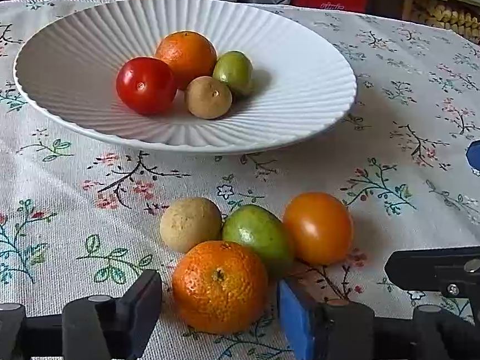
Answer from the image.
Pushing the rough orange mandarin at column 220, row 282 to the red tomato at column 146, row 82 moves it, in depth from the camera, farther
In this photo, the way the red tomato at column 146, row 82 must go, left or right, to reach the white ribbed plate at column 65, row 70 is left.
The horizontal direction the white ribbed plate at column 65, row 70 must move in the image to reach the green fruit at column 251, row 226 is right.
